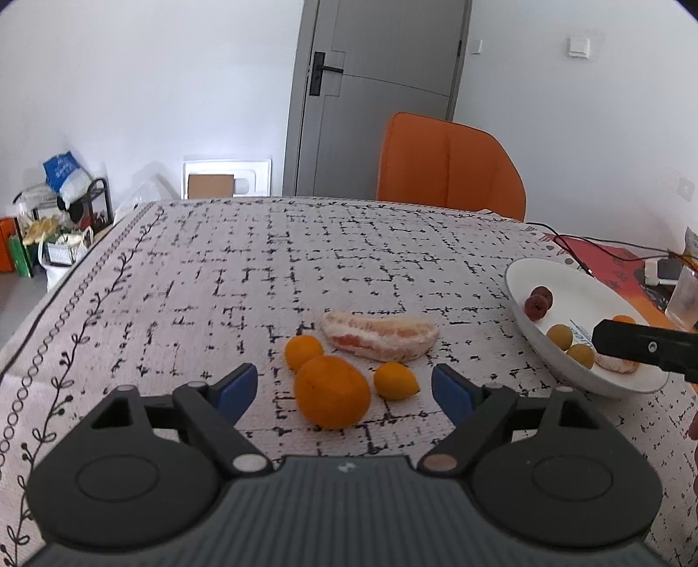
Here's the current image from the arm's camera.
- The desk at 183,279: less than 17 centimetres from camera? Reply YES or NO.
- NO
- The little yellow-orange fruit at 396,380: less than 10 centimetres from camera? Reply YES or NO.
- NO
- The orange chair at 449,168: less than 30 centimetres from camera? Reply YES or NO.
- NO
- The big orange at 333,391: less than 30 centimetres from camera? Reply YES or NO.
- YES
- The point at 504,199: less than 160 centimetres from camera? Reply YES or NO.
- YES
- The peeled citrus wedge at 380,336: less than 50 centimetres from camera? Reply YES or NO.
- YES
